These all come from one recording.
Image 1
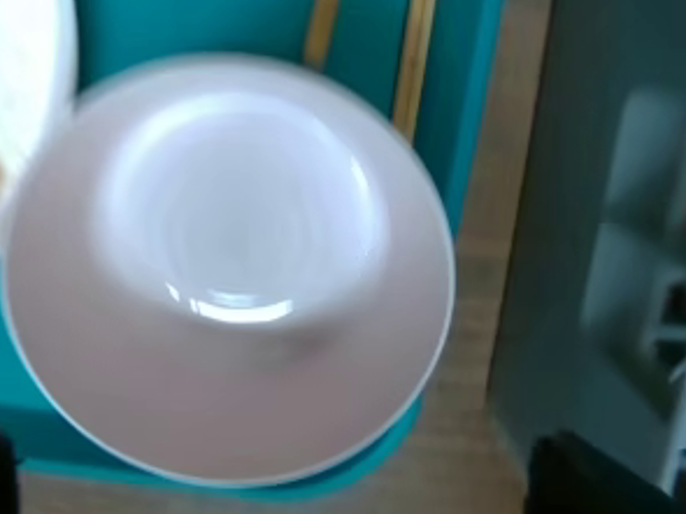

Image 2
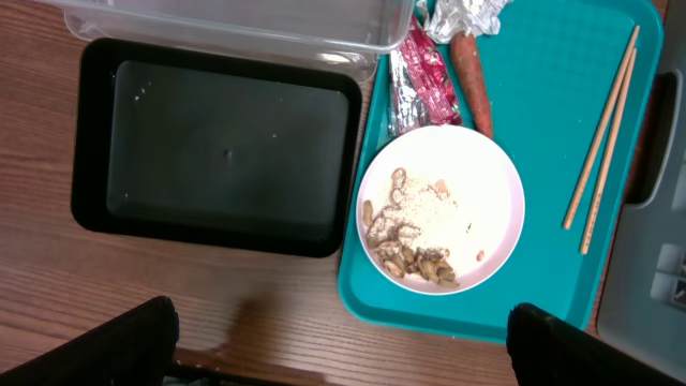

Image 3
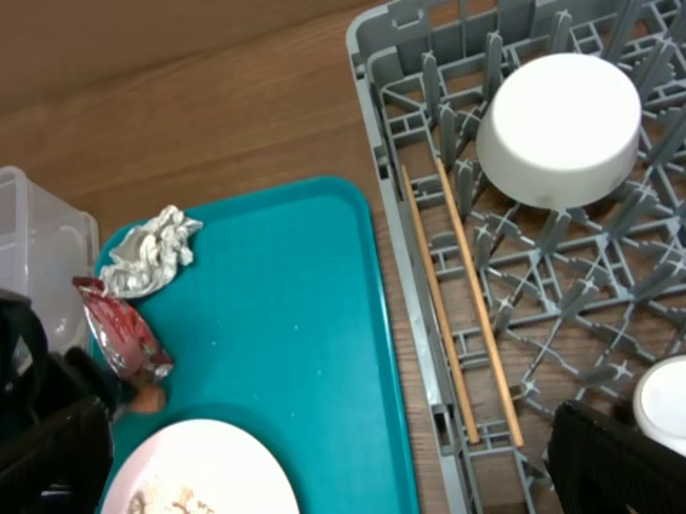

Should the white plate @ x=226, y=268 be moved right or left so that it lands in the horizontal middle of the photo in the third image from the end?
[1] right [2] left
[1] right
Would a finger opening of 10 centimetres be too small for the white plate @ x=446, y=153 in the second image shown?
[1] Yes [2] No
[1] Yes
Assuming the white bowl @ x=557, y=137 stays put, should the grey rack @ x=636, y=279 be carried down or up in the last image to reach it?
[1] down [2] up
[2] up
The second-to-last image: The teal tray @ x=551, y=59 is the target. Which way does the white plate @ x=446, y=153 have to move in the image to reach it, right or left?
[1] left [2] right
[2] right
